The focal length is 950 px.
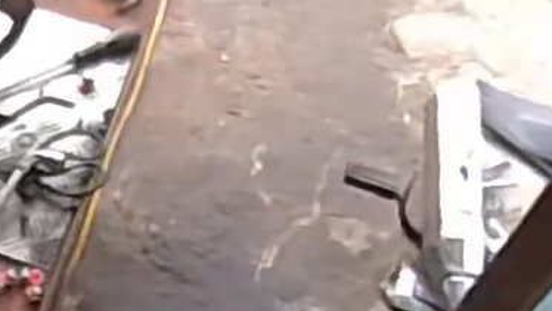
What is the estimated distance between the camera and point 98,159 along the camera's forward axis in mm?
1247

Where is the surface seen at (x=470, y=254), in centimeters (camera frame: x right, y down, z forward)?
(31.9, 16.7, 167.8)

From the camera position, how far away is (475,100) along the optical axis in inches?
71.84

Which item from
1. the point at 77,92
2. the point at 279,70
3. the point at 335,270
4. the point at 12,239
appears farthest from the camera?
the point at 279,70

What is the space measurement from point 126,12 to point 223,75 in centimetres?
53.0

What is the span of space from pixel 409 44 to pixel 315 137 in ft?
1.125

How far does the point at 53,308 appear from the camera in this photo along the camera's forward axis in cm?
156.3

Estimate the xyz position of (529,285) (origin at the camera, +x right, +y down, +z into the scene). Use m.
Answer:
(0.287, 0.150, 1.164)

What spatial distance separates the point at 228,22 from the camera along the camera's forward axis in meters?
1.995

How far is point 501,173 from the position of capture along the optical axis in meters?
1.881

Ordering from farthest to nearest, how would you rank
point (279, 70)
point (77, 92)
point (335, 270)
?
point (279, 70), point (335, 270), point (77, 92)

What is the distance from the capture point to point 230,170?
1805mm

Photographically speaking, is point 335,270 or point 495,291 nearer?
point 495,291

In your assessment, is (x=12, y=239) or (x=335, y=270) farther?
(x=335, y=270)

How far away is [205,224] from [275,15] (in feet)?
1.779

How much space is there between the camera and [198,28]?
6.452ft

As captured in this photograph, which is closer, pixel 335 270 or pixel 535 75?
pixel 335 270

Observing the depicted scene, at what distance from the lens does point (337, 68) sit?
2011 millimetres

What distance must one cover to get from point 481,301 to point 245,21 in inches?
37.09

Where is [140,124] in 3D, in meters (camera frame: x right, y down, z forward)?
(-0.259, -0.060, 1.825)

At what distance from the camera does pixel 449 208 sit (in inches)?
68.46

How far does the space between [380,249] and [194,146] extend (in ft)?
1.281

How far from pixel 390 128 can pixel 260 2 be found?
1.287ft
